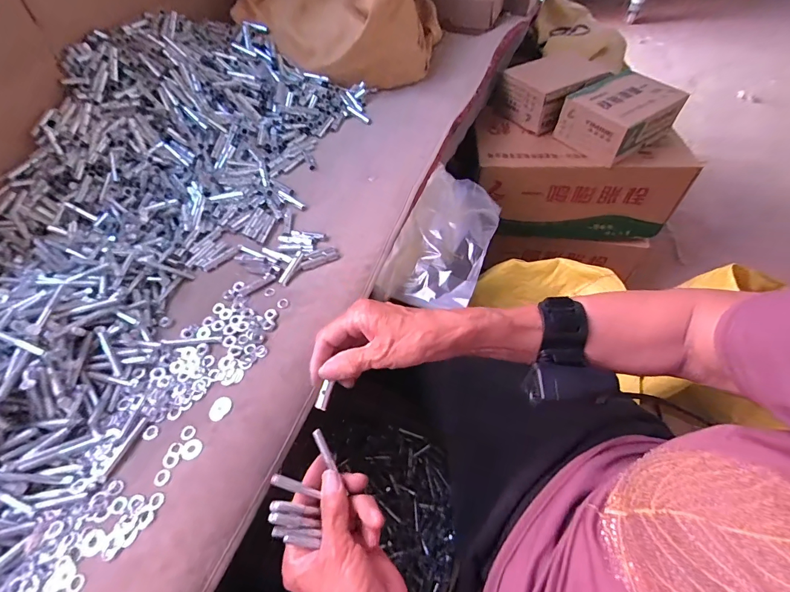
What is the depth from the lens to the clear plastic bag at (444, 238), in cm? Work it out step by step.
Edges: (475, 183), (414, 306)
Real span parallel to the image plane ≈ 19.7 cm
Apparent span = √((475 − 414)² + (306 − 183)²) = 137 px
Focal length ≈ 380 px
Depth = focal length × real span ÷ apparent span = 380 × 19.7 ÷ 137 = 54.6 cm
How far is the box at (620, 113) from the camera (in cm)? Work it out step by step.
Edges: (565, 145), (670, 85)
Real span parallel to the image plane ≈ 22.6 cm
Apparent span = √((670 − 565)² + (145 − 85)²) = 121 px
Depth = focal length × real span ÷ apparent span = 380 × 22.6 ÷ 121 = 71.0 cm
